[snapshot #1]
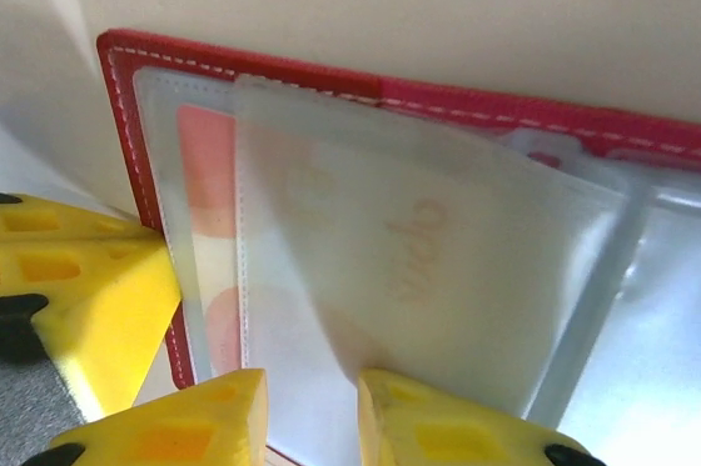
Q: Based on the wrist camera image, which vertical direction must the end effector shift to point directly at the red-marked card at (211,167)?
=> up
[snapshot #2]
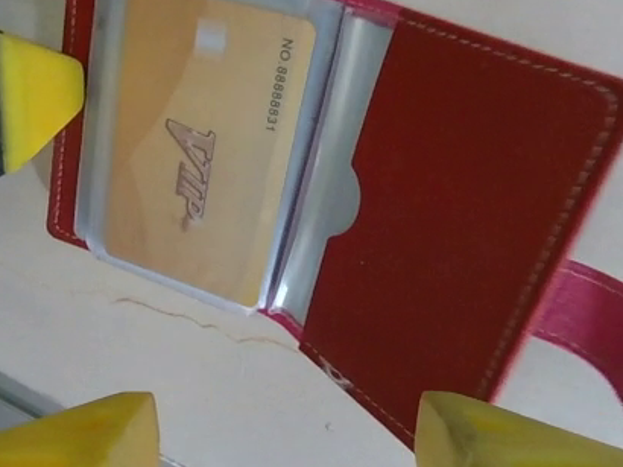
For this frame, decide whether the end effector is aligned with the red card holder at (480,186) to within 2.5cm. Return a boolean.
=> false
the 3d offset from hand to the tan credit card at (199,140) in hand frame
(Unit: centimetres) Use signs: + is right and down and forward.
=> -2.5, -1.3, 9.3
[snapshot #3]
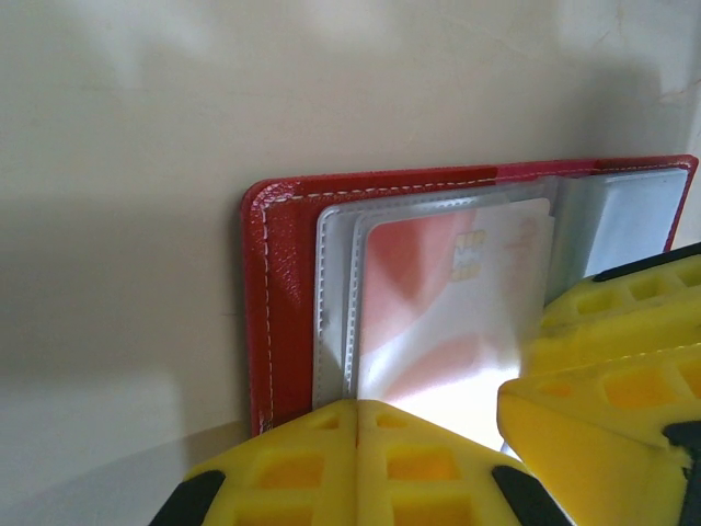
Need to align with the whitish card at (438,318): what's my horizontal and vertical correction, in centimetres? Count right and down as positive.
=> 1.8, -1.8
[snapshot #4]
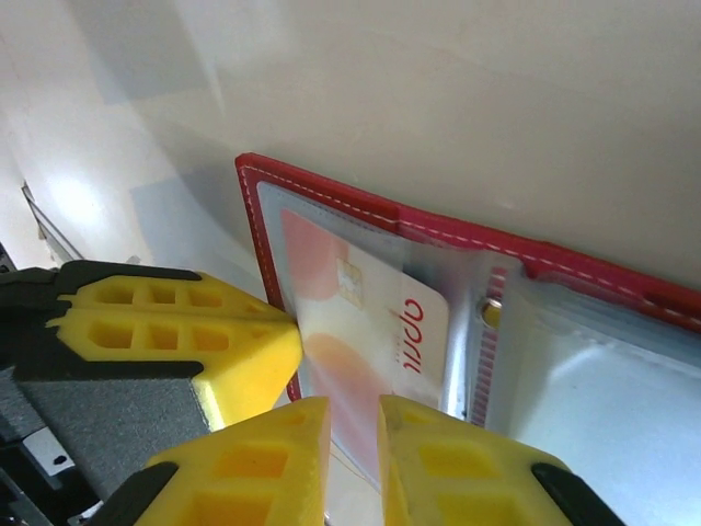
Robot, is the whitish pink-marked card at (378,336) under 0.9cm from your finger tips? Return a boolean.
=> false
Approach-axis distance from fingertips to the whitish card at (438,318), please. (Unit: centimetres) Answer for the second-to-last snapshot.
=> 1.3
